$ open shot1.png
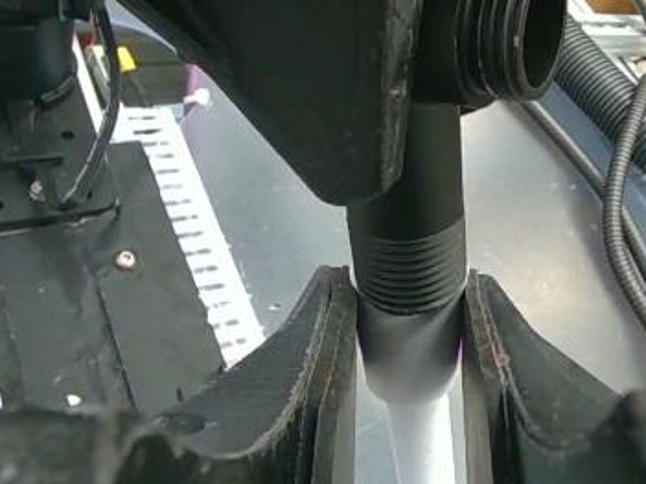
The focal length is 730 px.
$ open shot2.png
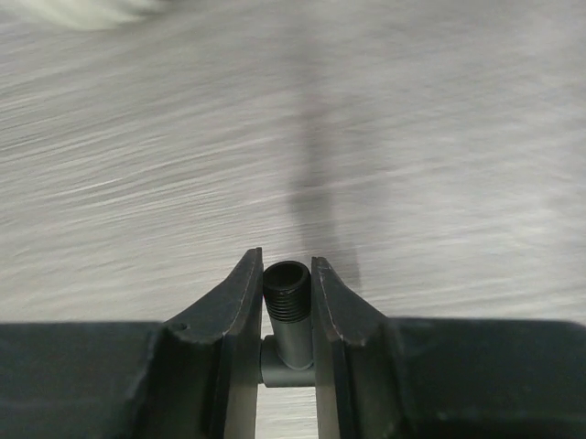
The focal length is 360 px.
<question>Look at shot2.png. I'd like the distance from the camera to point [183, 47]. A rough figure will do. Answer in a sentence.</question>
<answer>The range from the camera to point [183, 47] is 19 centimeters.</answer>
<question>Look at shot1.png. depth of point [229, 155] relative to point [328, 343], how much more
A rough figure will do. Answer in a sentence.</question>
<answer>The distance from the camera to point [229, 155] exceeds that to point [328, 343] by 34 centimeters.</answer>
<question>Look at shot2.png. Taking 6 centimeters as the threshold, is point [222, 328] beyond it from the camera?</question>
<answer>Yes.</answer>
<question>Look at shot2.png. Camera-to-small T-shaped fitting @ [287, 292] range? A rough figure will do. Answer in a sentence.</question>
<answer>The distance between the lens and the small T-shaped fitting @ [287, 292] is 13 centimeters.</answer>
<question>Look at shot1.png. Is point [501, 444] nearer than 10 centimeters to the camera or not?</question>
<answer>Yes.</answer>
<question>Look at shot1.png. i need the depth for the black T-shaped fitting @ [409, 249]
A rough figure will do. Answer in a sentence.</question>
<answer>From where the picture was taken, the black T-shaped fitting @ [409, 249] is about 12 centimeters away.</answer>
